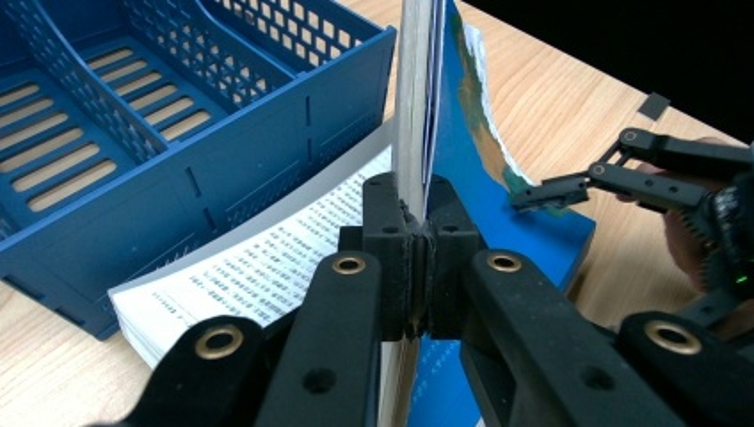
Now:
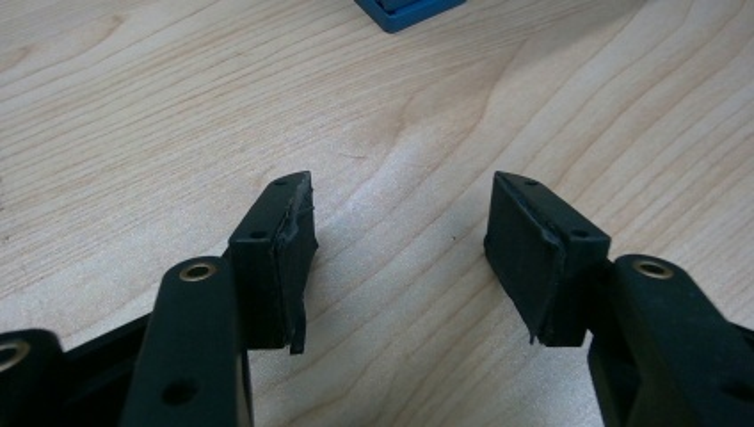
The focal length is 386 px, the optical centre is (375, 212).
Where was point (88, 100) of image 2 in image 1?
out of view
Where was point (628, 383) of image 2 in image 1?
on the gripper
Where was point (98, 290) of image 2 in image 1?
out of view
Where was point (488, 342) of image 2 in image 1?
out of view
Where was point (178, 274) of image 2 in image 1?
on the gripper
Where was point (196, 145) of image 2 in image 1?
out of view
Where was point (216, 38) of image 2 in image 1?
out of view
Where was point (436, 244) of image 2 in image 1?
out of view
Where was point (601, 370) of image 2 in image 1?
on the gripper
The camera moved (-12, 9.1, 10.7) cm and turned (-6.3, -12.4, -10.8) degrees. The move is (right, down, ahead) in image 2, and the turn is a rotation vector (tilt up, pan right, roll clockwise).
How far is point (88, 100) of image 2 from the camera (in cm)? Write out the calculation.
Match in image 1: out of view, so can't triangulate
Depth ≈ 13.0 cm
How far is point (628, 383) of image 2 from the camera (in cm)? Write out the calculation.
Match in image 1: it moves with the camera, so can't triangulate
Depth ≈ 6.4 cm
